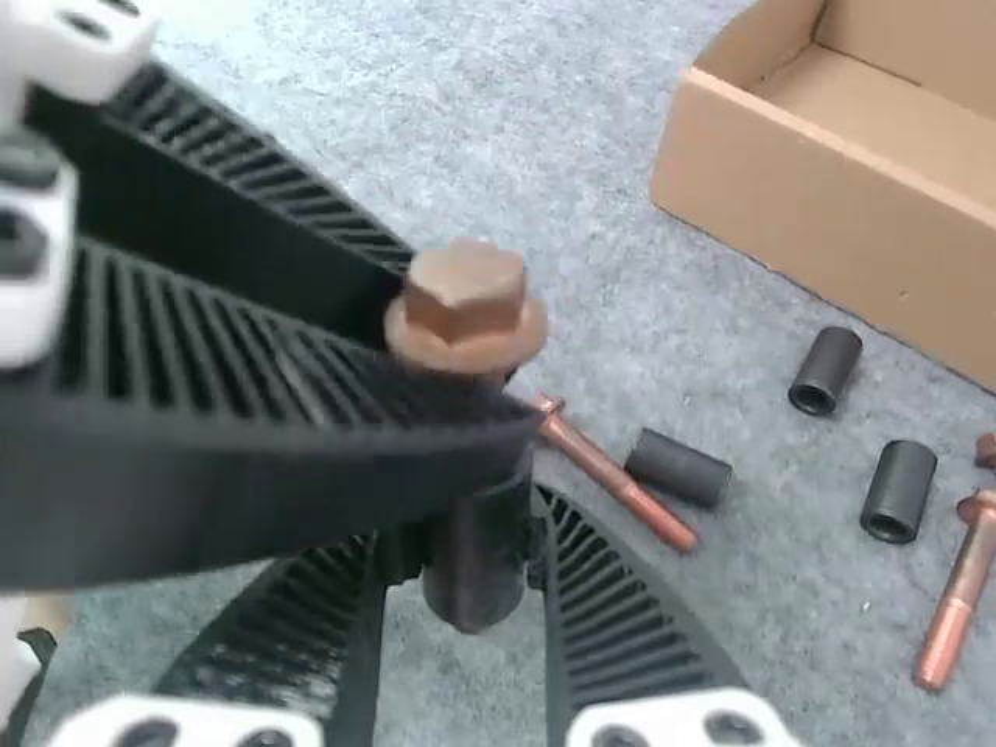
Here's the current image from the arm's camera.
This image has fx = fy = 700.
Q: What depth does the camera see the upright black sleeve at? A rough figure will do.
A: 11 centimetres
Q: Does the bolt measure less than 0.7 centimetres from side to side?
A: nope
Q: Please tell me the depth of the bolt as seen from the camera. A rough figure will do.
A: 7 centimetres
